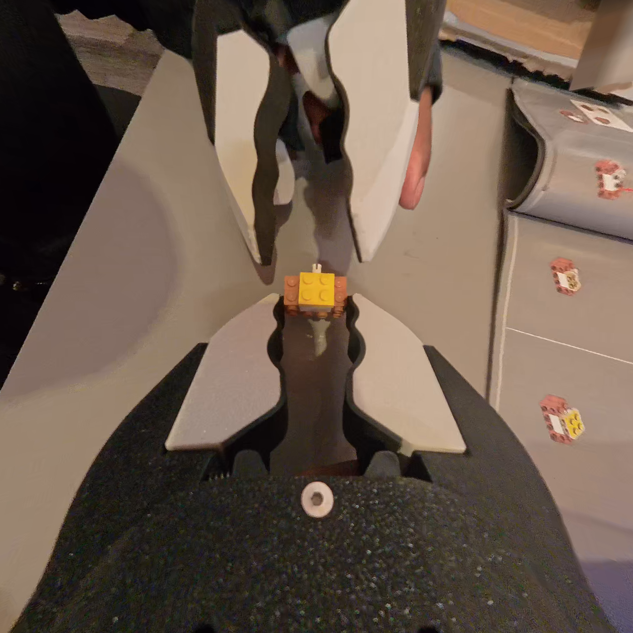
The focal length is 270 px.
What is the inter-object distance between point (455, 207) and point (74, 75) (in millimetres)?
308

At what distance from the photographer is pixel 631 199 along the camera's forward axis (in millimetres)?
167

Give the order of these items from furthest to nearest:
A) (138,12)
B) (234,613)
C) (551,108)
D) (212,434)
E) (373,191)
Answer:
(138,12), (551,108), (373,191), (212,434), (234,613)

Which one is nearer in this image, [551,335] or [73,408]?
[73,408]

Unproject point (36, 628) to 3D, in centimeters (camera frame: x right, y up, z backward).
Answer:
(-4.1, -4.5, -3.9)

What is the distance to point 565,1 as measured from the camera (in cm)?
28.2

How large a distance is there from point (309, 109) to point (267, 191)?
0.07 m

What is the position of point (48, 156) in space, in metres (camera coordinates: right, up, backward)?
(-0.185, 0.110, -0.183)

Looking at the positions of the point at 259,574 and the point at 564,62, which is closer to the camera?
the point at 259,574

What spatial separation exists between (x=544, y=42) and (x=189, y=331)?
42.1 centimetres

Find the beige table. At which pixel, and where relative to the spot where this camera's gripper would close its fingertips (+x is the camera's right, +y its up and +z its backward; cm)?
(103, 274), offset (-13.8, 1.8, -2.8)

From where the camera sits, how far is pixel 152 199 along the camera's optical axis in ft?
0.62

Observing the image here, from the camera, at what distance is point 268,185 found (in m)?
0.12

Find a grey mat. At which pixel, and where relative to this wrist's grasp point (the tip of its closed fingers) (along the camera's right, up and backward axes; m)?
[565,342], offset (0.160, -0.026, -0.027)

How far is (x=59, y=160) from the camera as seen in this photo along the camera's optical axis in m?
0.19

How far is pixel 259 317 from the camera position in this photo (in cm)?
10.7

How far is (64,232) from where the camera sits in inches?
7.77

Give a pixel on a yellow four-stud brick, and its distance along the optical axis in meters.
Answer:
[316, 288], 0.122 meters

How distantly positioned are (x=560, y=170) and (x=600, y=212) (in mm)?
40

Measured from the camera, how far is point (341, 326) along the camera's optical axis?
17.0 centimetres
